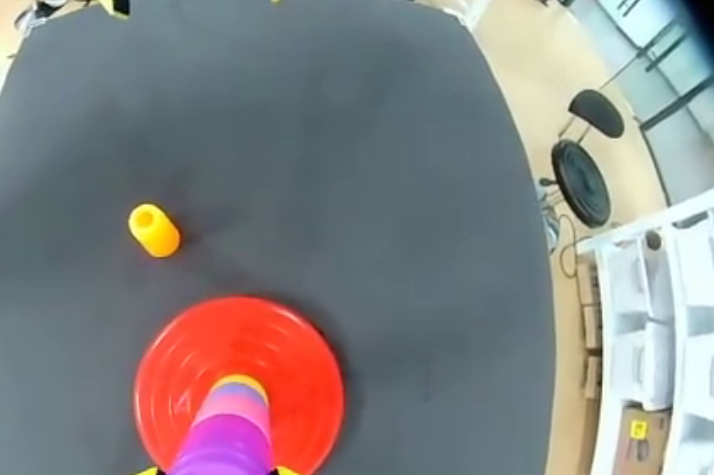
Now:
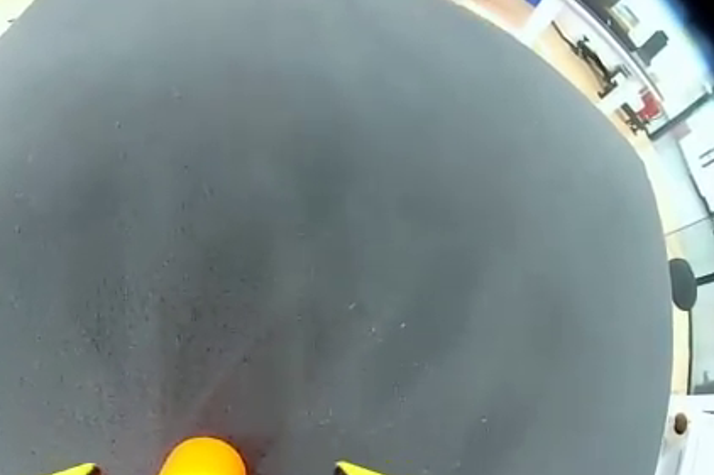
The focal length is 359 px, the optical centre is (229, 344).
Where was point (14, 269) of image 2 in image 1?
[63, 198]
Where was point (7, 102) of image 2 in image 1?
[28, 136]
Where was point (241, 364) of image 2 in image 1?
[166, 193]
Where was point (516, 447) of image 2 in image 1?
[322, 191]
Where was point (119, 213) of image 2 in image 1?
[105, 161]
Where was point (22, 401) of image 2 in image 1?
[79, 245]
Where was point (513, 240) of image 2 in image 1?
[288, 107]
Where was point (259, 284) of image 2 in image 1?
[166, 165]
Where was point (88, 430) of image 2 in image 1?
[112, 241]
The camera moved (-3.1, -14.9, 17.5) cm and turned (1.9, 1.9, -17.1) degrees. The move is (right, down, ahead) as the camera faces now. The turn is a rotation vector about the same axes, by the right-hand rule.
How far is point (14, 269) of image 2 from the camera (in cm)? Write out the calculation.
In image 1: (63, 198)
Lens distortion: too large to triangulate
Depth by eye ≈ 14.1 cm
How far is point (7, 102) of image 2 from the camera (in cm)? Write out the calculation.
In image 1: (28, 136)
Lens distortion: too large to triangulate
Depth by eye ≈ 15.1 cm
